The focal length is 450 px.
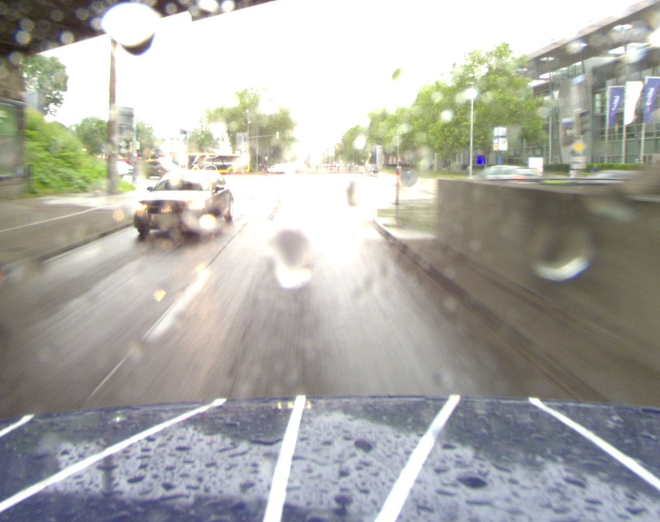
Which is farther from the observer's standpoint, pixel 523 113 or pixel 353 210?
pixel 523 113

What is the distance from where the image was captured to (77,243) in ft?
30.2

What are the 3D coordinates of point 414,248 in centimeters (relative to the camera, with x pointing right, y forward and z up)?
(146, 828, 27)

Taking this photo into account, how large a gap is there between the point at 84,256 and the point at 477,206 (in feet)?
23.1

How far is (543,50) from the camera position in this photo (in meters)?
60.8

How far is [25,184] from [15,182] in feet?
4.13

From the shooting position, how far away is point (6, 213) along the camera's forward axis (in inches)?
502

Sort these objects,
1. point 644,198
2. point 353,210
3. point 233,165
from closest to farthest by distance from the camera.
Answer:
point 644,198
point 353,210
point 233,165

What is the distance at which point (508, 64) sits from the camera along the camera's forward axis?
52.7 meters

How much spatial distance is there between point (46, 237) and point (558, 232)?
993 centimetres

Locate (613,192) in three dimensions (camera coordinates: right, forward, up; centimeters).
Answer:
(549, 916, 141)

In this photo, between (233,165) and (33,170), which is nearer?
(33,170)

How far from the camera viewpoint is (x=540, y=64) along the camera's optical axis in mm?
69687

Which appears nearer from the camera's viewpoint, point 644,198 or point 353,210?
point 644,198

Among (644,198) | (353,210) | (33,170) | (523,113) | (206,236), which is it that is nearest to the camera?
(644,198)

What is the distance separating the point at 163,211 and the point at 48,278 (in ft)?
9.97

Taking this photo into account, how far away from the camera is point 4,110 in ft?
47.6

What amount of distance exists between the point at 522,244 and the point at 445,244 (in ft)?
7.94

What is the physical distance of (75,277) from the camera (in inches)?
268

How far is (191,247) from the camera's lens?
9160mm

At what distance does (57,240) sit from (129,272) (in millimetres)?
3610

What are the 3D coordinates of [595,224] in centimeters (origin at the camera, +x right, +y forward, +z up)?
(193, 349, 29)

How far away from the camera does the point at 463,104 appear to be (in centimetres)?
5440
